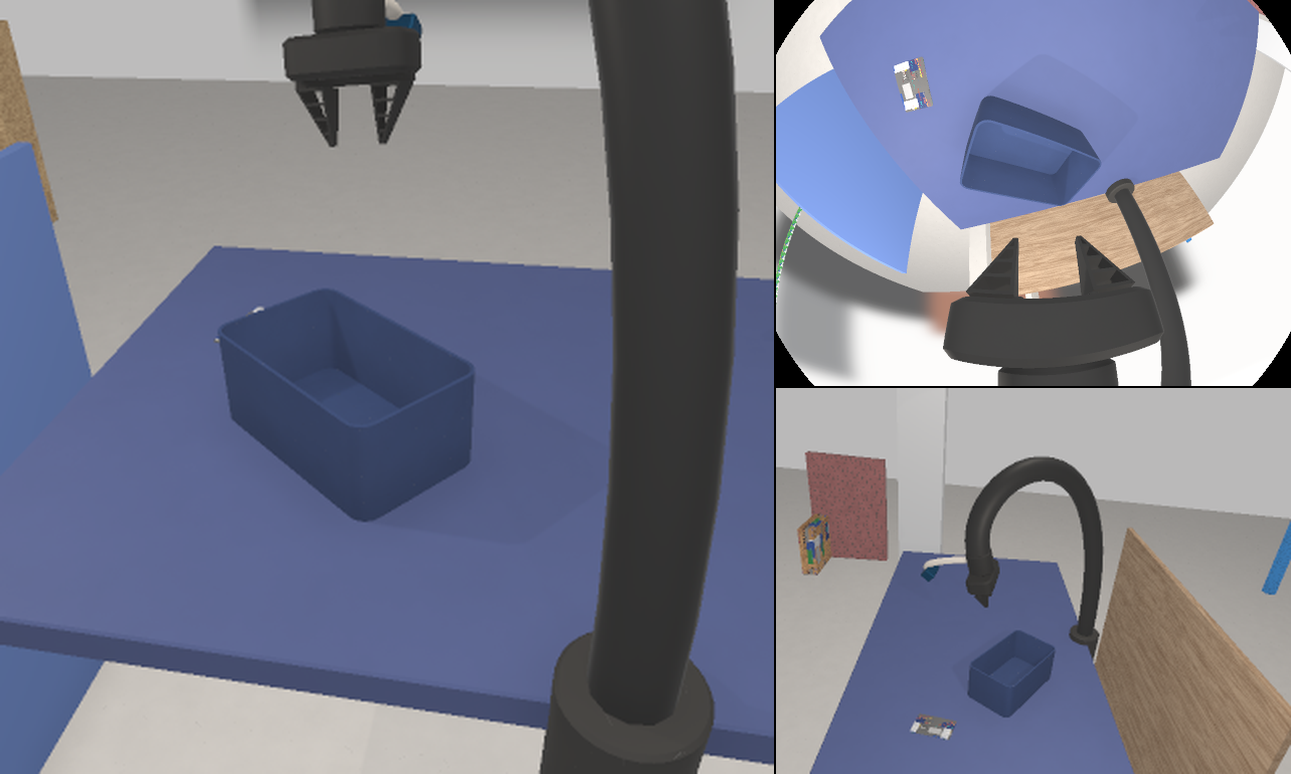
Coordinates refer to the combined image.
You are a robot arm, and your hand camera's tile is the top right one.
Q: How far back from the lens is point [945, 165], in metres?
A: ~0.338 metres
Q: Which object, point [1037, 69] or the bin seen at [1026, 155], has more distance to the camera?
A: the bin seen at [1026, 155]
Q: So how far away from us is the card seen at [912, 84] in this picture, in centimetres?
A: ~20.3 centimetres
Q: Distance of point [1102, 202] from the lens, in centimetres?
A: ~79.3 centimetres
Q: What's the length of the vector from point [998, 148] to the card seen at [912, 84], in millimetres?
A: ~193 millimetres
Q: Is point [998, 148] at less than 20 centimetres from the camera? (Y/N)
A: N
